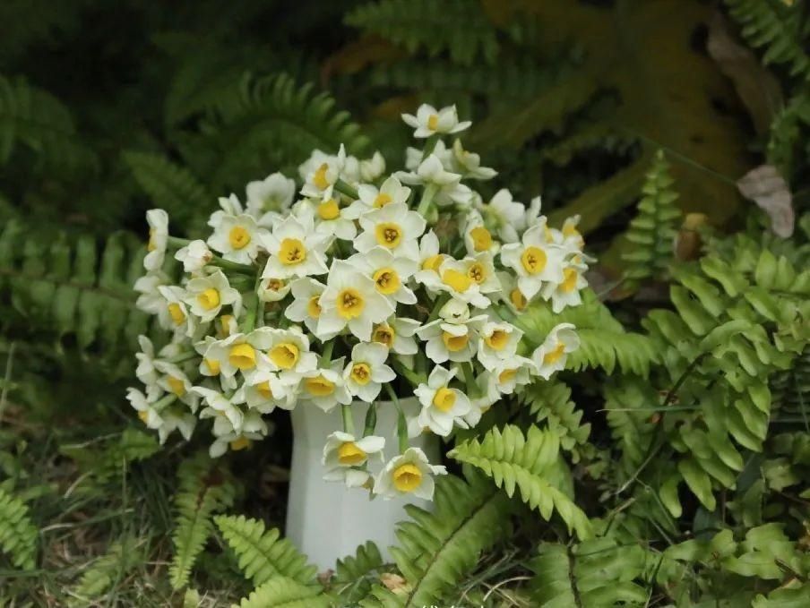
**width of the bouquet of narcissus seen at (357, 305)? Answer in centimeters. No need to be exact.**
24

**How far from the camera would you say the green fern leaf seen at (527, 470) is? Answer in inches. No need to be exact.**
26

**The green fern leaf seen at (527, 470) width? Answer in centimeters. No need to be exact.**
4

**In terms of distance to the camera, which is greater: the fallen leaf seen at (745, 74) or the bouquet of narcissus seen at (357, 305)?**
fallen leaf

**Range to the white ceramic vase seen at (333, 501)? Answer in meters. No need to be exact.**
0.70

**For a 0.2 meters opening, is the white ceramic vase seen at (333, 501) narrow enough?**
yes

